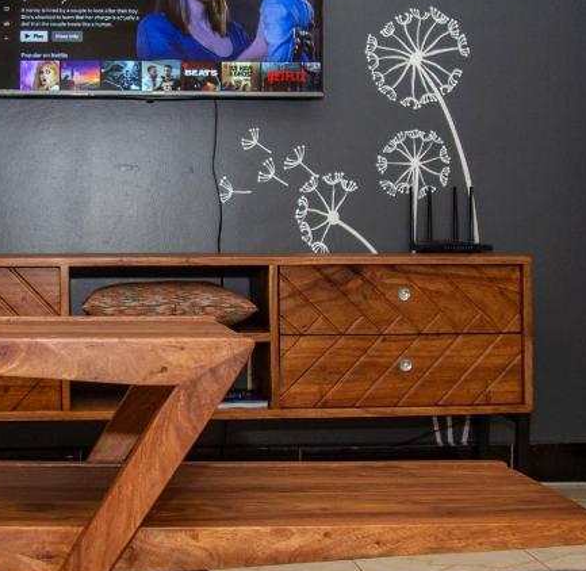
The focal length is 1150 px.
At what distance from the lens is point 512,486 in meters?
1.79

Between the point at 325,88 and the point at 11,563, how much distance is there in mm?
2326

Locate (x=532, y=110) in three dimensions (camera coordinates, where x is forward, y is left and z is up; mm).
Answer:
(3639, -739, 542)

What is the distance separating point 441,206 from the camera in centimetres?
359

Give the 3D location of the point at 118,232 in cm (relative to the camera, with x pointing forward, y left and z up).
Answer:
(347, 53, 16)

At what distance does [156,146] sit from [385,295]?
2.89 ft

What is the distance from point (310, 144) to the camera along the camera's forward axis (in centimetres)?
353

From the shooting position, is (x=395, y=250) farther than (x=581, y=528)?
Yes

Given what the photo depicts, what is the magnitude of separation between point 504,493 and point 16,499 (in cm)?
72

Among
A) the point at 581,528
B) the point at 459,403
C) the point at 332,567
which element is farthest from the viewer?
the point at 459,403

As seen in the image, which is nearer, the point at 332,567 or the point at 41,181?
the point at 332,567

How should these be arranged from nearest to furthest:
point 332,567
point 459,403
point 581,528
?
1. point 581,528
2. point 332,567
3. point 459,403

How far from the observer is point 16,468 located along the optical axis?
6.30 feet

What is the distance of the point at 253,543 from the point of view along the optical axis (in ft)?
4.88

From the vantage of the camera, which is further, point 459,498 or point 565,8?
point 565,8

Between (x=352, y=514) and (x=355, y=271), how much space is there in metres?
1.56

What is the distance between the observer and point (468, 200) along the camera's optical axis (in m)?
3.59

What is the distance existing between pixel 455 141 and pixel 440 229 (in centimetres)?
27

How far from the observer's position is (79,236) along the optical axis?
3.46m

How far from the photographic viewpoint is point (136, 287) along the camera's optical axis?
3073mm

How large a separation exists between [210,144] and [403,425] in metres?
1.05

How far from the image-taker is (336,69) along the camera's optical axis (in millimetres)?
3543

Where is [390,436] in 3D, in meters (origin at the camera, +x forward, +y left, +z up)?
(3.59, -0.30, -0.47)
